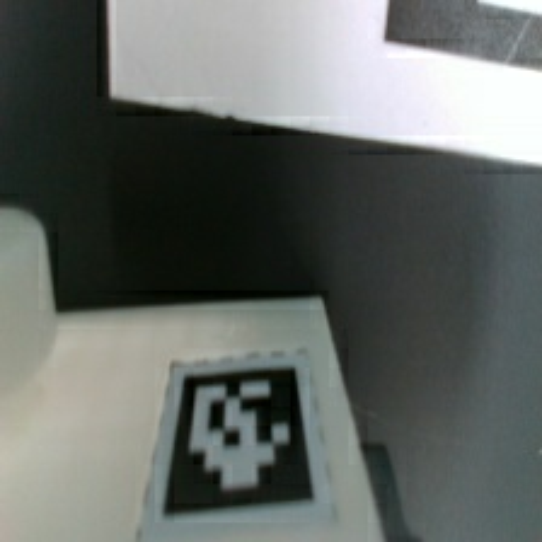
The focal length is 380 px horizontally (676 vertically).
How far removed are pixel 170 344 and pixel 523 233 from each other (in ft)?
0.26

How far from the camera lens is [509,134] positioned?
81 mm

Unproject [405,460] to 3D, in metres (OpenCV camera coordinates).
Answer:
(0.033, 0.028, 0.098)

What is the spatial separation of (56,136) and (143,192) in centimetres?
1.7

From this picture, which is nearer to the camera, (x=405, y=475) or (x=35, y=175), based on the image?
(x=35, y=175)

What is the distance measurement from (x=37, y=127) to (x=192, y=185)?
3.0 cm

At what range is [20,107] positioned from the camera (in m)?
0.07

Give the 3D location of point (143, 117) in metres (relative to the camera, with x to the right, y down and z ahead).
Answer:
(-0.026, -0.017, 0.076)

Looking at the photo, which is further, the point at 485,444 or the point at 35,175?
the point at 485,444

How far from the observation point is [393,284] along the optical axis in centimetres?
8.8

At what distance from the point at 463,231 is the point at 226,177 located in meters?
0.05

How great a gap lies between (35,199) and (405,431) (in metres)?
0.09

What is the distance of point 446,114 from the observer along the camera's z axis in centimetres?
7.9

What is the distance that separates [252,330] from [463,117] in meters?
0.05

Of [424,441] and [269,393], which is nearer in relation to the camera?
[269,393]

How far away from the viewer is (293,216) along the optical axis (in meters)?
0.08

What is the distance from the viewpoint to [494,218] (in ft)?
0.28

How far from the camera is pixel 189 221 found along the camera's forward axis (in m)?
0.08

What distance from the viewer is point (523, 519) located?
0.11 meters

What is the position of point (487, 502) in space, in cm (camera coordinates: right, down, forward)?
(5.7, 3.6, 10.3)

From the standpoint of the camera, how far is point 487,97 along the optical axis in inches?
3.12
